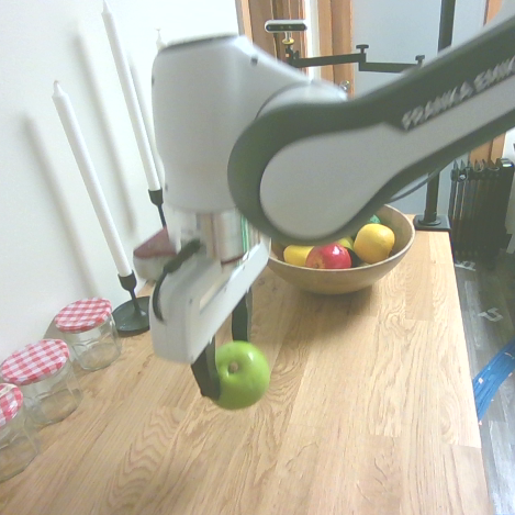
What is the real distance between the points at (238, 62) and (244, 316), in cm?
28.7
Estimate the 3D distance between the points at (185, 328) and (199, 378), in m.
0.125
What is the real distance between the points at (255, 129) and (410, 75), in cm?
9.8
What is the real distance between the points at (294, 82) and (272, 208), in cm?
12.8
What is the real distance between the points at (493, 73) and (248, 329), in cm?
38.0
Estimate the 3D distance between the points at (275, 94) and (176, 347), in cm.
22.2
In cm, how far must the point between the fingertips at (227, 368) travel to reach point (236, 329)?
4.6
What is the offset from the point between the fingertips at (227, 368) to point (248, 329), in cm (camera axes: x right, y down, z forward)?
2.2, -4.2, 1.6
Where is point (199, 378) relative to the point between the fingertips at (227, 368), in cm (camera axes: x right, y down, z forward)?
-2.1, -0.3, -5.0
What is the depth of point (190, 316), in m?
0.358
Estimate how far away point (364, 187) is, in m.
0.267
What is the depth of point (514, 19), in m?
0.252
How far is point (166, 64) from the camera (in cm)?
31.7
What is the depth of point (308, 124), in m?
0.254
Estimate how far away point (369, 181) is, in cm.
26.7
